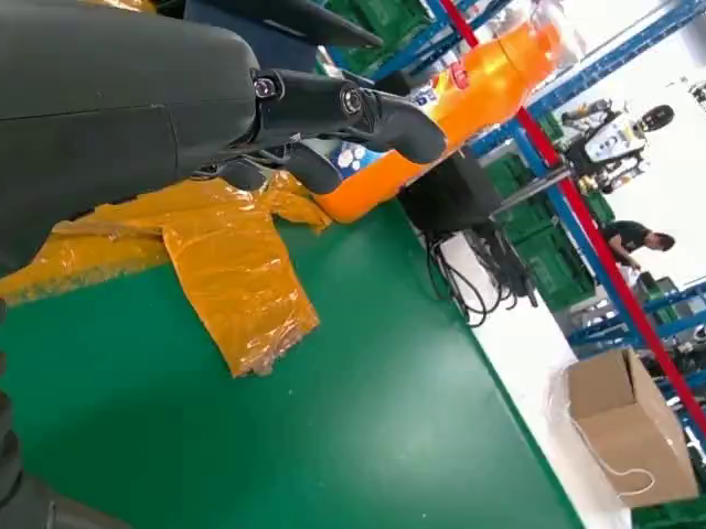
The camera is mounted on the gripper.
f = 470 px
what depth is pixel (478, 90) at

~43.8 centimetres

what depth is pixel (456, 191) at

~70.1 centimetres

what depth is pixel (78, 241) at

~27.9 centimetres

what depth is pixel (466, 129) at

~45.7 centimetres

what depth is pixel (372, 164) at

~48.5 centimetres

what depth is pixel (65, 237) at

~27.3 centimetres

